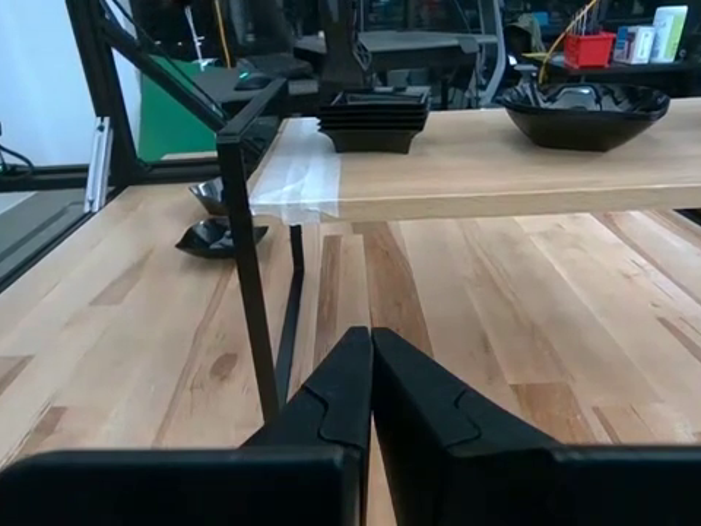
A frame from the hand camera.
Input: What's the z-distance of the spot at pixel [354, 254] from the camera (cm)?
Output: 49.9cm
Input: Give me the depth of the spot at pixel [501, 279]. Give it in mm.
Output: 443mm
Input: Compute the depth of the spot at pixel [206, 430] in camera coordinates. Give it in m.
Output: 0.294m
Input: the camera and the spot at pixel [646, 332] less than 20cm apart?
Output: nope
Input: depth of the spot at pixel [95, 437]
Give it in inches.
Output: 11.4in
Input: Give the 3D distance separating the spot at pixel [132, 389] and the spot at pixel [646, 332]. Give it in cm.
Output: 38.1cm
